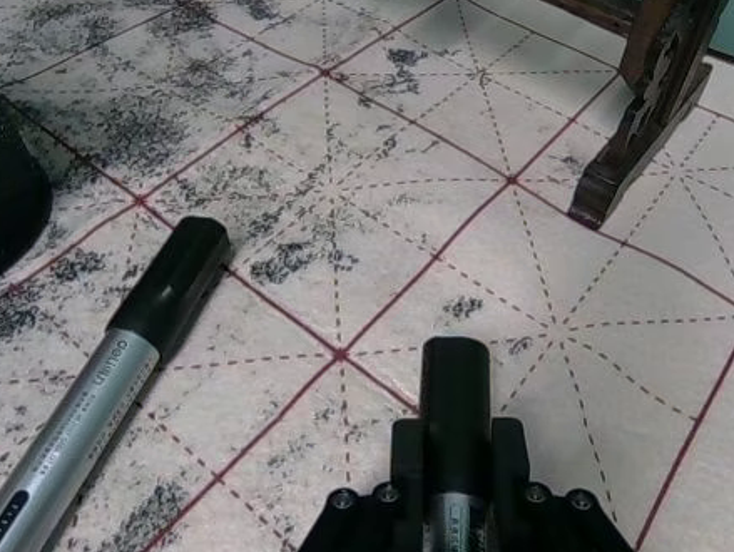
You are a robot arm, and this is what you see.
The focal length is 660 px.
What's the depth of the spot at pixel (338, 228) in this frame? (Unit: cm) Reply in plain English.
Roughly 23.9 centimeters from the viewpoint.
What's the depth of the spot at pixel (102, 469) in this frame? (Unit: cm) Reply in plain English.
Roughly 19.0 centimeters from the viewpoint.
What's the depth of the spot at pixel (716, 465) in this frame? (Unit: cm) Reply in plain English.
Roughly 18.2 centimeters from the viewpoint.
